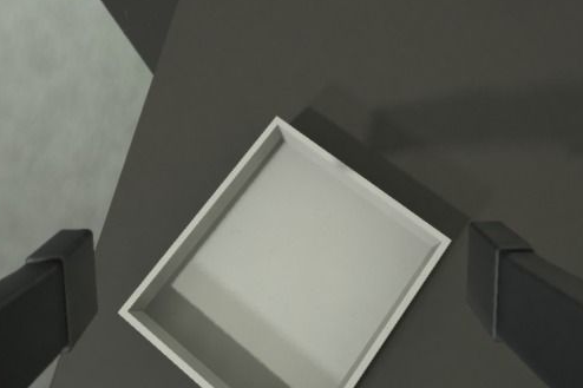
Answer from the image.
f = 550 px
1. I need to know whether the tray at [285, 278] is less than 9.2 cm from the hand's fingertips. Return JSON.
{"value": false}
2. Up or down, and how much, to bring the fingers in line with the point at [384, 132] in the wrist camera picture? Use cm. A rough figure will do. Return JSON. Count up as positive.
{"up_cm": 1}
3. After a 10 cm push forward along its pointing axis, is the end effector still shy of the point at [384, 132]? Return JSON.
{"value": true}
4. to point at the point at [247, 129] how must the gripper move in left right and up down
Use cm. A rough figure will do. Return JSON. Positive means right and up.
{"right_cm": -2, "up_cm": 1}
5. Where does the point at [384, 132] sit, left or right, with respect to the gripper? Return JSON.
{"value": "right"}
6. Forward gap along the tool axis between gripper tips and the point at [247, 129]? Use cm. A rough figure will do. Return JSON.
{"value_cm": 18}
